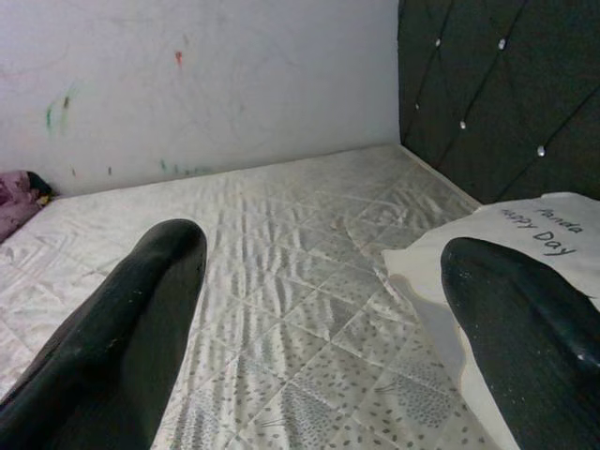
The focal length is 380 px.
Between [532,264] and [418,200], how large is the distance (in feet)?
3.04

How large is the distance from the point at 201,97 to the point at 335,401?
1053 millimetres

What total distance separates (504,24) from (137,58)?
3.329 ft

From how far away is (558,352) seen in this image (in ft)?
0.20

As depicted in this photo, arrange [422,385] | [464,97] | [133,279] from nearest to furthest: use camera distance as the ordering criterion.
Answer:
[133,279] → [422,385] → [464,97]

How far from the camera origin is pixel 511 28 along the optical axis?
695 mm

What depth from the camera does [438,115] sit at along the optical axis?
1.03 m

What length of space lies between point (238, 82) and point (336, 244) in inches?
27.45

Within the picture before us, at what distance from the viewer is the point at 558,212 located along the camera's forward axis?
1.743ft

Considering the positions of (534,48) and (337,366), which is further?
(534,48)

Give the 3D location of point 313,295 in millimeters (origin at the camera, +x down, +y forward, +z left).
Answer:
(133, 701, -27)

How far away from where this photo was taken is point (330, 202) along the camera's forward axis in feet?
3.36

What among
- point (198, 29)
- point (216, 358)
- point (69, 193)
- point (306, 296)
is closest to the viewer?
point (216, 358)

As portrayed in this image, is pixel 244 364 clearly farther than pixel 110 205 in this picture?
No

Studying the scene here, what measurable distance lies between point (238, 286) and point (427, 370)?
37.8 cm

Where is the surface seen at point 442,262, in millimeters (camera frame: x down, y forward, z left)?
(11, 108, -41)

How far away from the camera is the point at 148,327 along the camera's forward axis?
0.222ft

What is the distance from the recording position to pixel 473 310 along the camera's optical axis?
0.295ft

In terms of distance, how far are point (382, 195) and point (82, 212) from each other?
91.1 centimetres

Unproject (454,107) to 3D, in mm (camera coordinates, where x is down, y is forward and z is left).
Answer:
(-287, 940, -385)

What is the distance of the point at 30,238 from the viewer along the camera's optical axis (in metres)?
1.07

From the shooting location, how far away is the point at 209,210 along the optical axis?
3.523 feet

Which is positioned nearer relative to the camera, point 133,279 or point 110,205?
point 133,279
